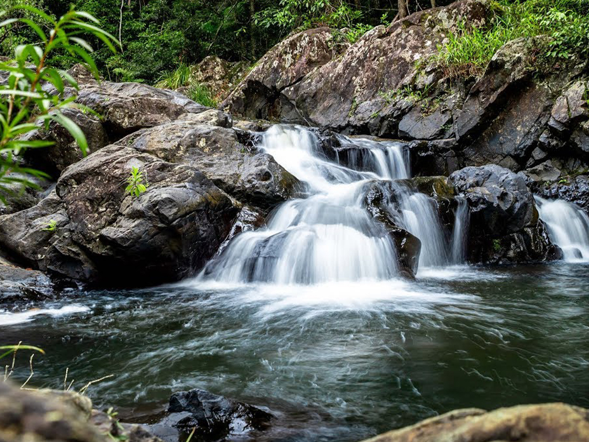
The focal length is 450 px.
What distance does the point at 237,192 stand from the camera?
8.58 metres

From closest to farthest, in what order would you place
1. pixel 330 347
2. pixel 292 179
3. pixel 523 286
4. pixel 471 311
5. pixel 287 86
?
pixel 330 347
pixel 471 311
pixel 523 286
pixel 292 179
pixel 287 86

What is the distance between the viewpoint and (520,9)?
41.1ft

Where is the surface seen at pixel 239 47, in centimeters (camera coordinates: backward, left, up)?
(-2087, 251, 801)

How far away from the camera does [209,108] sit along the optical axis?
38.0ft

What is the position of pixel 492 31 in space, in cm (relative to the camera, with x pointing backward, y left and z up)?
(-1265, -575, 549)

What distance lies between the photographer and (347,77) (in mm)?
14371

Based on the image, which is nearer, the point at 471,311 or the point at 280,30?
the point at 471,311

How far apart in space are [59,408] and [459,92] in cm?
1239

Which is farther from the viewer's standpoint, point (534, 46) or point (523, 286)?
point (534, 46)

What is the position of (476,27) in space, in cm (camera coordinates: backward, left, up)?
(-1301, -541, 575)

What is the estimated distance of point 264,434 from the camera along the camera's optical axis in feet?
8.86

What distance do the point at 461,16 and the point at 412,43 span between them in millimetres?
1657

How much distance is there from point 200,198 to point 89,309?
238 cm

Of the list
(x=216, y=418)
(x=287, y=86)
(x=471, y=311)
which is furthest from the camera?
(x=287, y=86)

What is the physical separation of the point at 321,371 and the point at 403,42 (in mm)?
12594

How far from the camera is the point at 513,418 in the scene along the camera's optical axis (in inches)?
48.8

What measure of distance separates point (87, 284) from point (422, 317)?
5.46m

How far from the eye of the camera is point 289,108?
15494mm

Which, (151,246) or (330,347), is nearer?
(330,347)

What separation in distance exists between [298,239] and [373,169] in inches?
171

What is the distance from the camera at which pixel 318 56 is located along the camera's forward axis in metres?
15.8

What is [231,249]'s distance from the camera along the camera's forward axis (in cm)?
779
